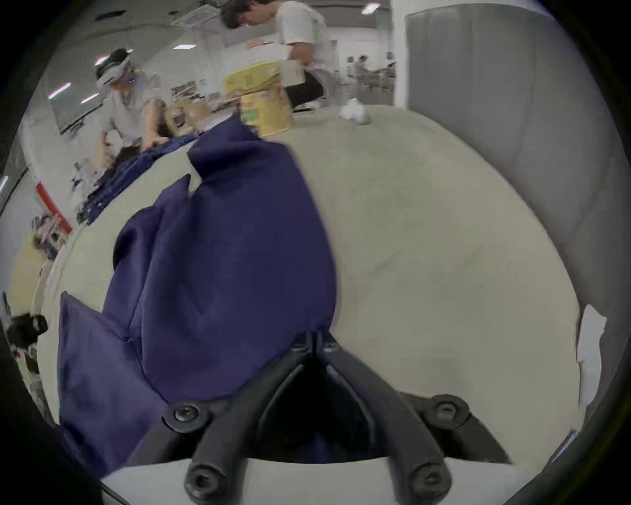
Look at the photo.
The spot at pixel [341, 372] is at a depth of 7.1 cm.
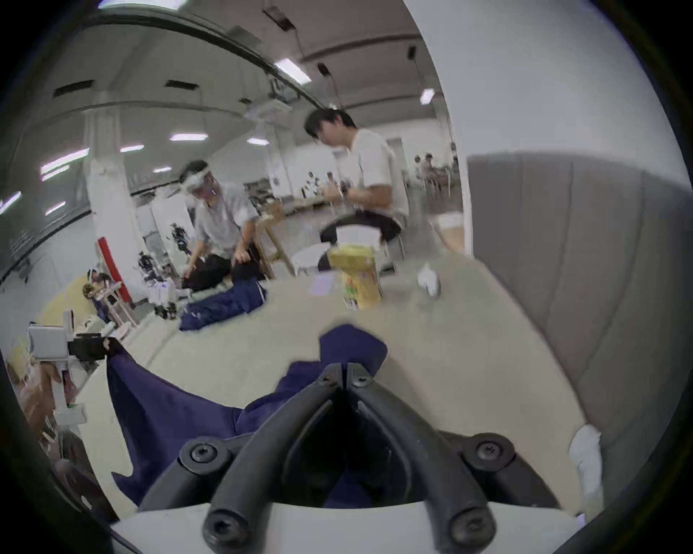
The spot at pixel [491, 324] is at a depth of 40.5 cm.
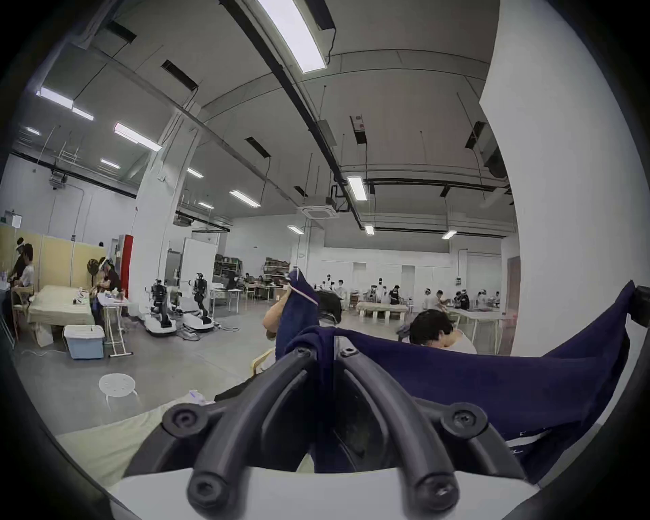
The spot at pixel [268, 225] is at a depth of 1004.5 cm.
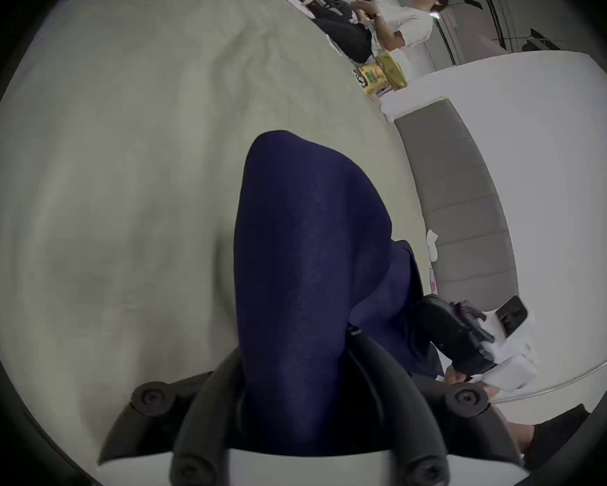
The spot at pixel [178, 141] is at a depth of 10.2 cm.
